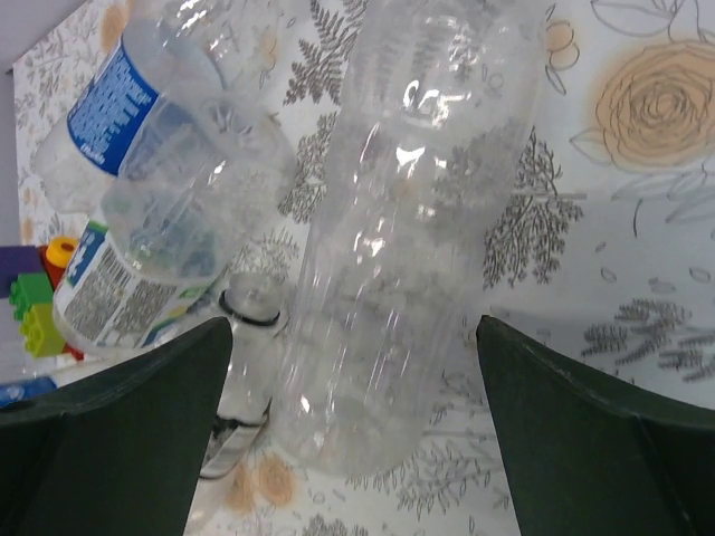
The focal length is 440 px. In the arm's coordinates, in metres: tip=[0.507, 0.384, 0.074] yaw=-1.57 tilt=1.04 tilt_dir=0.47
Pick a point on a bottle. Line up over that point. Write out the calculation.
Bottle: pixel (207, 166)
Spot straight below the gripper: (423, 317)
Offset right in the picture ~ -0.116 m
Offset up in the picture ~ 0.077 m
Picture right, in the arm's axes = (cos(yaw), sin(yaw)) = (cos(-1.57), sin(-1.57)) = (0.001, -1.000)
Picture up, in the arm's axes = (-sin(yaw), cos(yaw)) = (1.000, 0.001)
Move = offset right * picture right + offset up * picture up = -0.116 * (0.001, -1.000) + 0.077 * (1.000, 0.001) = (0.077, 0.116) m
Goal = tip + move = (0.507, 0.384) + (0.077, 0.116) = (0.584, 0.500) m
Length of the move = sqrt(0.077**2 + 0.116**2) = 0.139 m
Lined up to begin with (within 0.02 m)? 0.139 >= 0.02, so no
